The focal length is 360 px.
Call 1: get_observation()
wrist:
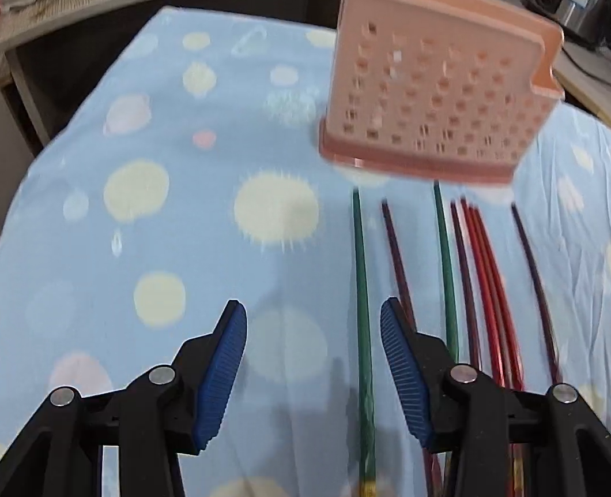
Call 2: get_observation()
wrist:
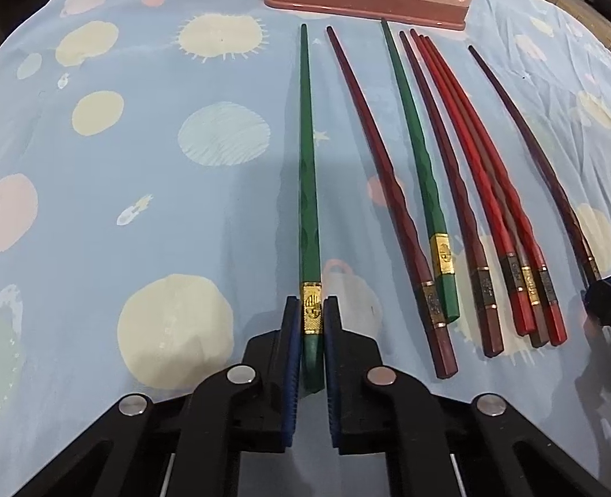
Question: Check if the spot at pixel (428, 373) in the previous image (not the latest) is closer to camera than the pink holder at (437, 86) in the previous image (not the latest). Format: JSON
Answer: {"result": true}

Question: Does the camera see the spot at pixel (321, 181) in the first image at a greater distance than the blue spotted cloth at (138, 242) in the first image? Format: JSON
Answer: {"result": true}

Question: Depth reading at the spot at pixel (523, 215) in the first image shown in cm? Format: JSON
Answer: {"result_cm": 27.0}

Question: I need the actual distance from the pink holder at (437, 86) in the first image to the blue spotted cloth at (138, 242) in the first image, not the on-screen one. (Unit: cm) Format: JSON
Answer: {"result_cm": 22.8}

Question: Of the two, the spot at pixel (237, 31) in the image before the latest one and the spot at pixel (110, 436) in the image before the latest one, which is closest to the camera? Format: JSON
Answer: {"result": "spot at pixel (110, 436) in the image before the latest one"}

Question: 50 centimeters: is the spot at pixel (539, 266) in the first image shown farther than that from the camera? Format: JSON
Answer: {"result": false}

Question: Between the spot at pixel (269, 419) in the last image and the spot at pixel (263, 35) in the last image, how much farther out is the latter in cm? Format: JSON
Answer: {"result_cm": 14.6}

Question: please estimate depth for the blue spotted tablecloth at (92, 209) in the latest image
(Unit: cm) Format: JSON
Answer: {"result_cm": 14.3}

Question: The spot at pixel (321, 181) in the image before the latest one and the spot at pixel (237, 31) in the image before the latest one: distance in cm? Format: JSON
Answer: {"result_cm": 24.5}

